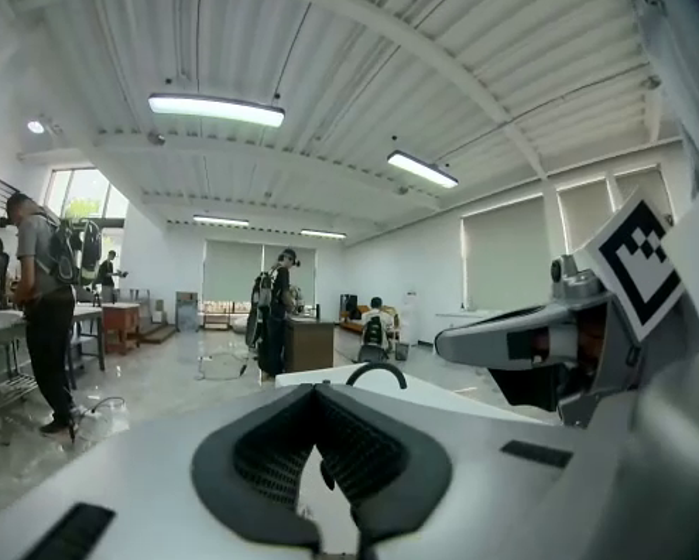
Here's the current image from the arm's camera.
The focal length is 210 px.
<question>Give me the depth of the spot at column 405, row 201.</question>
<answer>4.16 meters</answer>
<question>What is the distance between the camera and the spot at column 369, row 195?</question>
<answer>3.91 meters</answer>
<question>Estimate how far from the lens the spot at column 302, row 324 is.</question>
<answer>2.12 meters</answer>
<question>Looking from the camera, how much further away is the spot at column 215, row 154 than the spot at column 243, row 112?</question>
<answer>0.69 meters</answer>
